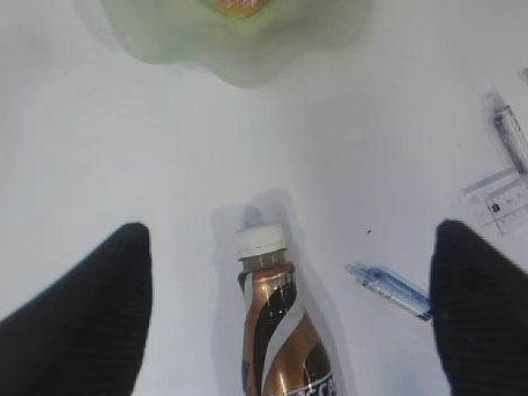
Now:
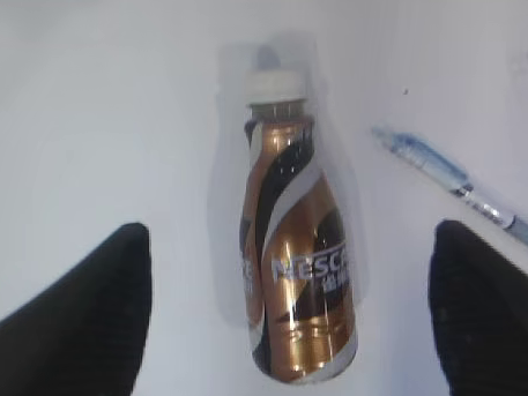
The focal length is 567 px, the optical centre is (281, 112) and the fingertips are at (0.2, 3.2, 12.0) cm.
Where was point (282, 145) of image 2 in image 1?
[270, 291]
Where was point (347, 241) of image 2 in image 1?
[333, 372]
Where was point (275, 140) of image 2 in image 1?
[263, 287]
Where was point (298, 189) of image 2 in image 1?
[286, 329]
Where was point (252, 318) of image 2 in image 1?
out of view
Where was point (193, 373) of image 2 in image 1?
out of view
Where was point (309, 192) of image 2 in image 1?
[295, 330]
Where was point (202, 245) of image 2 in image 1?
[211, 391]
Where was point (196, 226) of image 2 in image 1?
[204, 374]
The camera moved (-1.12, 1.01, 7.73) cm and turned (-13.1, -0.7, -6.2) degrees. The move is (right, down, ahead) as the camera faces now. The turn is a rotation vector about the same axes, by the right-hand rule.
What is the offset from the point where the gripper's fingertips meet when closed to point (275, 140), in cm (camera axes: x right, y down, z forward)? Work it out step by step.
Match in image 1: (263, 287)
Lens distortion: small
Without the rotation = (263, 287) rotated by (13.1, 0.7, 6.2) degrees = (259, 150)
Parallax in x = 259 - 275 = -16 px
Pixels from centre = 259 - 281 = -22 px
Depth = (focal length · move right - pixels from centre · move ahead) / parallax = (567 · (-1.12) - (-22) · 7.73) / (-16) = (-635.04 - (-170.06)) / (-16) = -464.98 / (-16) = 29.1 cm
Right of the camera = (x - centre x) · depth / focal length = (275 - 281) · 29.1 / 567 = -0.3 cm
Down from the camera = (y - centre y) · depth / focal length = (140 - 112) · 29.1 / 567 = 1.4 cm
Offset = (right, down, depth) - fingertips = (-0.3, 1.4, 29.1) - (0.2, 3.2, 12.0) = (-0.5, -1.8, 17.1) cm
Between the fingers? no
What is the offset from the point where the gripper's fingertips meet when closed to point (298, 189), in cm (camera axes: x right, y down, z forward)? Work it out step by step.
Match in image 1: (286, 329)
Lens distortion: small
Without the rotation = (286, 329) rotated by (13.1, 0.7, 6.2) degrees = (277, 190)
Parallax in x = 277 - 298 = -21 px
Pixels from centre = 277 - 281 = -4 px
Depth = (focal length · move right - pixels from centre · move ahead) / parallax = (567 · (-1.12) - (-4) · 7.73) / (-21) = (-635.04 - (-30.92)) / (-21) = -604.12 / (-21) = 28.8 cm
Right of the camera = (x - centre x) · depth / focal length = (298 - 281) · 28.8 / 567 = 0.9 cm
Down from the camera = (y - centre y) · depth / focal length = (189 - 112) · 28.8 / 567 = 3.9 cm
Offset = (right, down, depth) - fingertips = (0.9, 3.9, 28.8) - (0.2, 3.2, 12.0) = (0.7, 0.7, 16.8) cm
Between the fingers? no
